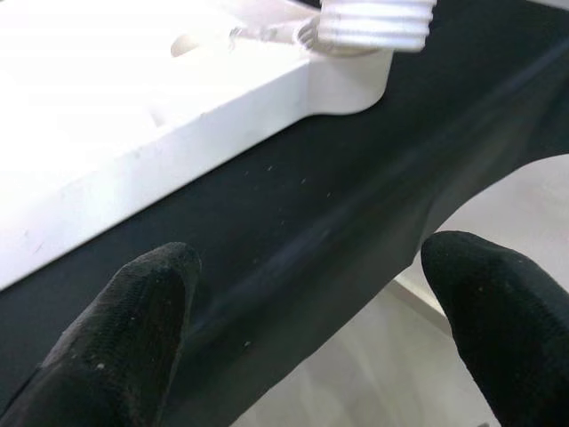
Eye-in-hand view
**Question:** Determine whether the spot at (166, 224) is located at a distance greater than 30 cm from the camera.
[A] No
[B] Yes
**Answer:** A

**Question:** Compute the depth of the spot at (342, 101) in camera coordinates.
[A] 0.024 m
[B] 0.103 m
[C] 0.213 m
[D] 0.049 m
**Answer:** C

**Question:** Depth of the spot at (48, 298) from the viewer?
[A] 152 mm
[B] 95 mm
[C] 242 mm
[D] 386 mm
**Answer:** A

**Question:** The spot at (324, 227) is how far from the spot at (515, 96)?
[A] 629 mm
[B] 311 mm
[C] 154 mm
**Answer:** C

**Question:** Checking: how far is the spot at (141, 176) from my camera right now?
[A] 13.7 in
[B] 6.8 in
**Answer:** B

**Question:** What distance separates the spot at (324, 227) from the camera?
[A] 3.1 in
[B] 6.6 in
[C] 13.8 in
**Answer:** B

